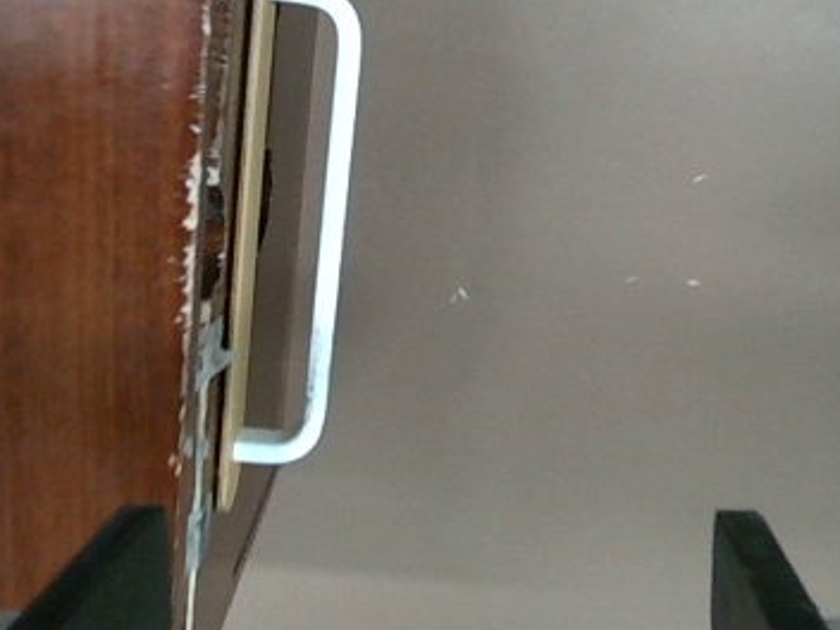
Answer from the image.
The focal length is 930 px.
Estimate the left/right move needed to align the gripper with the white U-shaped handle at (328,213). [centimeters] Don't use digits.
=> Left five centimetres.
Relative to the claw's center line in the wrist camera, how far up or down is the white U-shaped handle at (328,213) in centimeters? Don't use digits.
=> Up five centimetres.
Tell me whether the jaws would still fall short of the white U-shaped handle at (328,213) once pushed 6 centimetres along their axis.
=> Yep.
